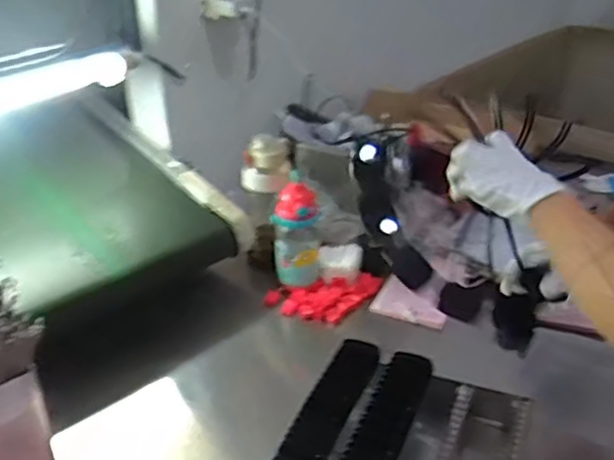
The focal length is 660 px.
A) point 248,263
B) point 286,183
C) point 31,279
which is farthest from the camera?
point 248,263

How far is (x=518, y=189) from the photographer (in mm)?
715

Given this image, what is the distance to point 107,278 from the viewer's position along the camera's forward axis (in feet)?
3.460

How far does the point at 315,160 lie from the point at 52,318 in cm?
56.5

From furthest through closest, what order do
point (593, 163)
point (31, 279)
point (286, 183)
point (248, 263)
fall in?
point (593, 163) > point (248, 263) > point (286, 183) > point (31, 279)

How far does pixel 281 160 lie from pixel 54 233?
40.3 cm

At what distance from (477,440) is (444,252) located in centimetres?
37.8

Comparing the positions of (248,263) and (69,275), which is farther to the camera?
(248,263)

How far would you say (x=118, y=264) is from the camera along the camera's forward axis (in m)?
1.070

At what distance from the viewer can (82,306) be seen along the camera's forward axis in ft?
3.475

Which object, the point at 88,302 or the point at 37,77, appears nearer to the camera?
the point at 88,302

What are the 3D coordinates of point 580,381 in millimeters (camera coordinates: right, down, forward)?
(832, 460, 2012)

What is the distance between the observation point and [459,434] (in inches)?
36.31

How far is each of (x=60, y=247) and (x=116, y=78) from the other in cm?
33.0

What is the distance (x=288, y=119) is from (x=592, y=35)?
185.0 cm

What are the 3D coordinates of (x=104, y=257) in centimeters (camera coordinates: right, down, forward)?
(-32.8, 4.4, 106.2)

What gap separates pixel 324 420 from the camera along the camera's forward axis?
2.617 feet

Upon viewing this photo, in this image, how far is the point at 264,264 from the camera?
1.266 m

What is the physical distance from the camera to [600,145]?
1704 mm

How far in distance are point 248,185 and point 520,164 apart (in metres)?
0.553

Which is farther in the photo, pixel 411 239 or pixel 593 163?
pixel 593 163

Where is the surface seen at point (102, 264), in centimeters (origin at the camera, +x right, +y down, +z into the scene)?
(-32.8, 5.6, 105.4)

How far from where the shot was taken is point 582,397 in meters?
2.021
